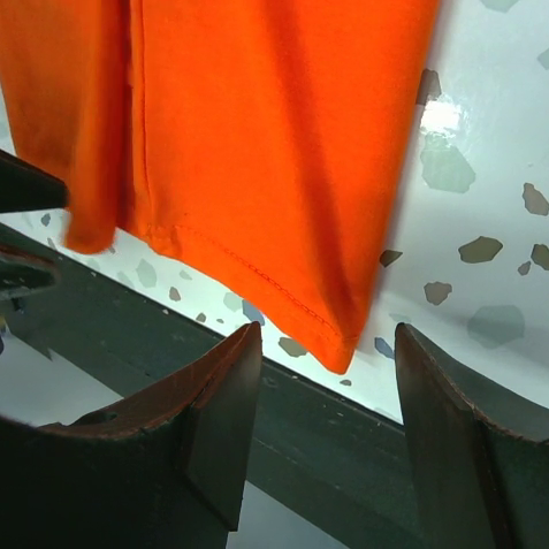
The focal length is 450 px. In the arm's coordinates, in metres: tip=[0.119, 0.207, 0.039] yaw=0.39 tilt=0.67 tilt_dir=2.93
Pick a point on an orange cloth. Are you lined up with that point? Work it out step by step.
Orange cloth: pixel (231, 129)
Going straight down, the gripper lands at: (366, 299)
Gap right in the image ≈ -0.056 m
Gap up in the image ≈ 0.056 m
Image right, in the arm's axes = (cos(yaw), sin(yaw)) = (cos(0.39), sin(0.39)) = (0.925, 0.380)
Image up, in the arm's axes = (-sin(yaw), cos(yaw)) = (-0.380, 0.925)
Move = gap right * image right + gap up * image up = -0.056 * (0.925, 0.380) + 0.056 * (-0.380, 0.925) = (-0.073, 0.031) m
New position = tip + move = (0.119, 0.207) + (-0.073, 0.031) = (0.046, 0.238) m
Distance to move = sqrt((-0.073)^2 + 0.031^2) = 0.079 m
Lined up (within 0.02 m)? 0.079 >= 0.02, so no
